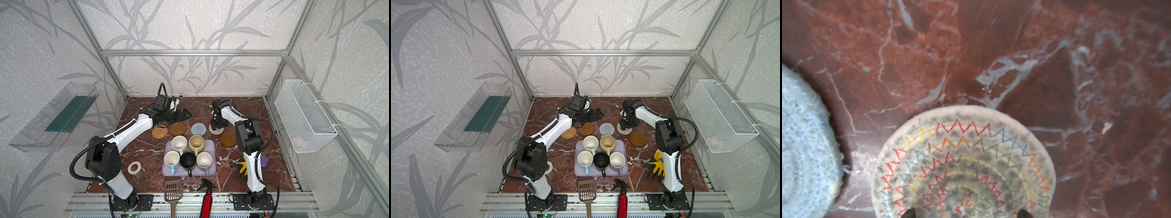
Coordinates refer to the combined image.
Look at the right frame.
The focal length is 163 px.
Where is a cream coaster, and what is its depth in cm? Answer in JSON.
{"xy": [963, 168], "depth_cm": 8.7}
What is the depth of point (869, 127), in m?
0.09
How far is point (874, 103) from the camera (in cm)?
8.7
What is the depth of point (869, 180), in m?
0.10
